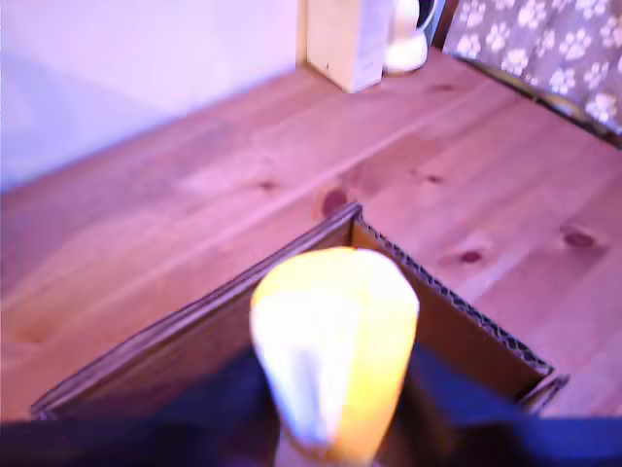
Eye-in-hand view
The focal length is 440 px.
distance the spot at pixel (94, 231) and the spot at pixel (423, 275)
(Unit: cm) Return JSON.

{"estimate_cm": 33.5}

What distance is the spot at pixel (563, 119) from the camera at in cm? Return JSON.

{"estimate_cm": 52.3}

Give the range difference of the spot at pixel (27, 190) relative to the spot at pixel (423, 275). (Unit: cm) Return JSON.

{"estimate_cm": 25.5}

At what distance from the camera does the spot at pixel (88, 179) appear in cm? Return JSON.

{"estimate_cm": 44.4}

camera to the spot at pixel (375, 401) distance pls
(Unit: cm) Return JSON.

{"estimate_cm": 8.1}

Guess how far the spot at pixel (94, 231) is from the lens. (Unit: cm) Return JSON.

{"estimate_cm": 40.5}

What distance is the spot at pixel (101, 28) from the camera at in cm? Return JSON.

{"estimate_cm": 39.0}

